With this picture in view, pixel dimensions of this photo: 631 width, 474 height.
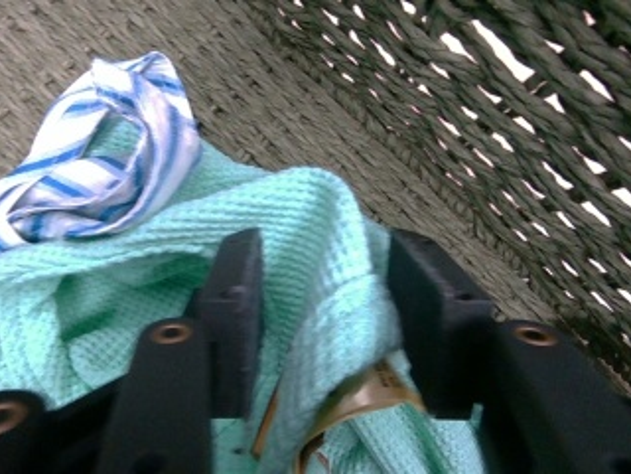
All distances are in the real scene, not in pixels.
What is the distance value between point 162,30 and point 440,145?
112 mm

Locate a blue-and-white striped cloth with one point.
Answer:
(97, 168)

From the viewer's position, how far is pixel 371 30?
0.399 ft

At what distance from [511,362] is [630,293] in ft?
0.273

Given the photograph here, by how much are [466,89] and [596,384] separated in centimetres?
7.7

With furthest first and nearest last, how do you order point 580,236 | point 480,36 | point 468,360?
point 580,236 → point 480,36 → point 468,360

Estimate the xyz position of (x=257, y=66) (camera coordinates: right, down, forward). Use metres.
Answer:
(-0.022, -0.065, 0.162)

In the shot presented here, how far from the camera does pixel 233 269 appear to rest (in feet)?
0.267

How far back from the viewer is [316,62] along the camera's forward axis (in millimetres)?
158

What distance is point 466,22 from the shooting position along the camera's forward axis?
0.096 metres

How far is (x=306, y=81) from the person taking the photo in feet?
0.537

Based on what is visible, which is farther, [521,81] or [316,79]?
[316,79]

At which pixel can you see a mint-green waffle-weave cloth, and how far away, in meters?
(294,237), 0.103 meters

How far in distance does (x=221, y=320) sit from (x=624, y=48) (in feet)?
0.272

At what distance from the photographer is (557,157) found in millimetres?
107

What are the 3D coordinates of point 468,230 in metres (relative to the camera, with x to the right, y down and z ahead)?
(0.056, -0.003, 0.161)

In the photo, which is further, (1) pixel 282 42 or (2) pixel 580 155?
(1) pixel 282 42

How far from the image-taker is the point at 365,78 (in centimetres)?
14.3

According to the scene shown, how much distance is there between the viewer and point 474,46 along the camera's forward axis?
0.328ft
